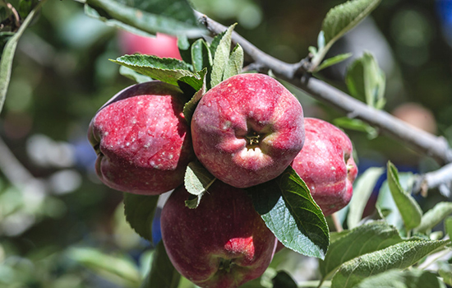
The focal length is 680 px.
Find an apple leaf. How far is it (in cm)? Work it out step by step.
Position in the image: (292, 214)
Endpoints: (267, 182), (324, 257)
Span in pixels = √((324 - 267)² + (257 - 182)²) = 94 px
Real span ≈ 6.2 cm
Distance = focal length × real span / span in pixels = 680 × 6.2 / 94 = 44.9 cm
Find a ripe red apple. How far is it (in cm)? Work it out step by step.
Position in the image: (247, 129)
Endpoints: (205, 167), (289, 92)
Span in pixels = √((289 - 205)² + (167 - 92)²) = 113 px
Real span ≈ 7.2 cm
Distance = focal length × real span / span in pixels = 680 × 7.2 / 113 = 43.3 cm
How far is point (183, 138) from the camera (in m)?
0.459
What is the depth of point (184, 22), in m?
0.413
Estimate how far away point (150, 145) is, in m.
0.451
